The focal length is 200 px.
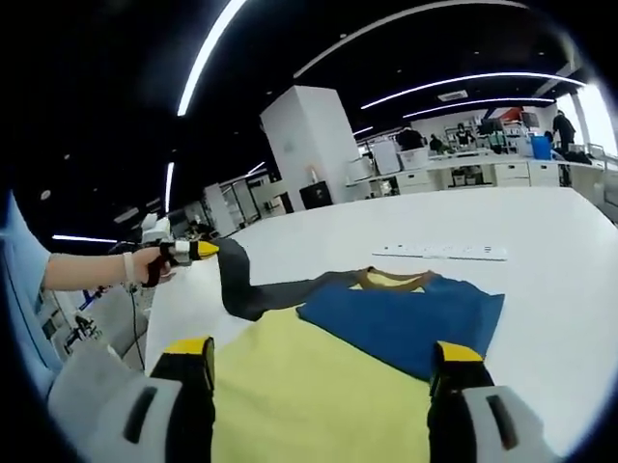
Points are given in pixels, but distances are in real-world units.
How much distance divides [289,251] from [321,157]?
91.75 inches

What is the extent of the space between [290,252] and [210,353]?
23.05 inches

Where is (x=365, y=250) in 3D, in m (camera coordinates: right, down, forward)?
(0.111, 0.006, 0.489)

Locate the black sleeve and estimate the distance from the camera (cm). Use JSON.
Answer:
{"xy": [237, 285], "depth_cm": 41.1}

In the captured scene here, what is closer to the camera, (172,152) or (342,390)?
(342,390)

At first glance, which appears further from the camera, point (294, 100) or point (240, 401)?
point (294, 100)

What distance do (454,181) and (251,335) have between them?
4.992 metres

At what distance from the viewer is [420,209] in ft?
2.102

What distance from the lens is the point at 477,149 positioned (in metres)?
3.734

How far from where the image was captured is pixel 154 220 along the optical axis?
32.7 centimetres

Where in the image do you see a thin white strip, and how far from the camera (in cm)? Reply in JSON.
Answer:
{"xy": [439, 252], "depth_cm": 35.6}

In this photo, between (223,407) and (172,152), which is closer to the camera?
(223,407)

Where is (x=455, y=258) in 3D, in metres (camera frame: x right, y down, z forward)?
(0.250, 0.019, 0.317)

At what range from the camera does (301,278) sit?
46.3cm

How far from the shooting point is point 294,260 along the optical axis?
0.583 m

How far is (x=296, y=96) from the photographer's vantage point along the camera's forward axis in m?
2.361

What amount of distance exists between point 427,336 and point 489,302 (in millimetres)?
99

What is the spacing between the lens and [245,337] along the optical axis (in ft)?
1.007

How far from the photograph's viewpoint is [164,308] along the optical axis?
0.559m
